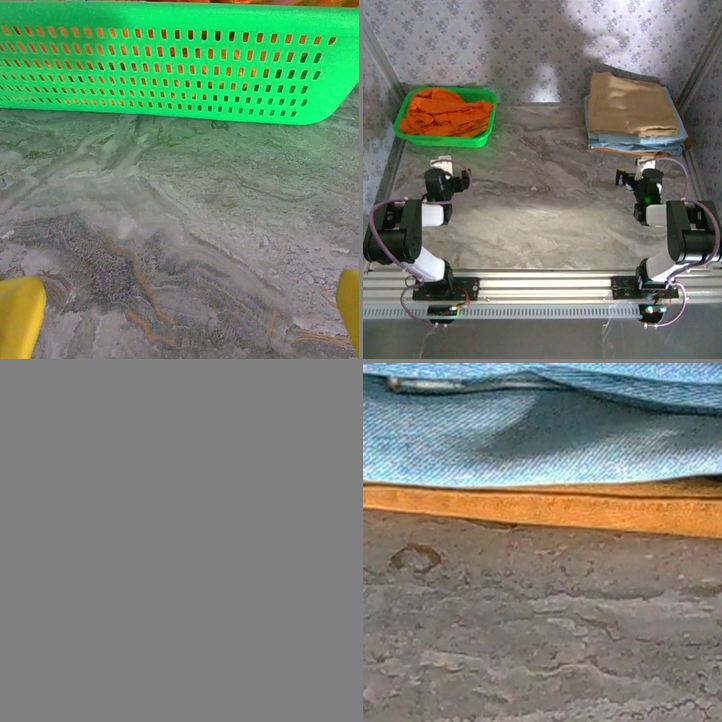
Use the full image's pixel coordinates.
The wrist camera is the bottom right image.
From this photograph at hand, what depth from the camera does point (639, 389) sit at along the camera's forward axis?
19.5 centimetres

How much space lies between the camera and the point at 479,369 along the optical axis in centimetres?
18.5

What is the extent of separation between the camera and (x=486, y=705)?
0.170m

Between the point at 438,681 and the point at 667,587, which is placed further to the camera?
the point at 667,587

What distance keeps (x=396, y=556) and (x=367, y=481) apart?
24 mm

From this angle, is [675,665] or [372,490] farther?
[372,490]

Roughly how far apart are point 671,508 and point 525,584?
0.048m

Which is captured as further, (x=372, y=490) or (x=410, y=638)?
(x=372, y=490)

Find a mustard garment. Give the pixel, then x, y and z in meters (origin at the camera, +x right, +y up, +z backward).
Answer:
(631, 499), at (0.025, 0.012, -0.200)

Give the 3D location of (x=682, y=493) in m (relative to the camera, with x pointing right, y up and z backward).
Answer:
(0.040, 0.014, -0.199)

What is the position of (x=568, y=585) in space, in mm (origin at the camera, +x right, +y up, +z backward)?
(7, -13, -198)

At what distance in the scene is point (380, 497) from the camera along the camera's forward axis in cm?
20.6

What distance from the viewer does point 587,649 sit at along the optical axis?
18.4cm

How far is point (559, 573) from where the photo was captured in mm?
201

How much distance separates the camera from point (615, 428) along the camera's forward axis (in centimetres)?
19.0

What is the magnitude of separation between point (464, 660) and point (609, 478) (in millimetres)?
64

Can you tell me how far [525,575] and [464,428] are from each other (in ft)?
0.151

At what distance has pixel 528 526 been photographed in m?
0.213
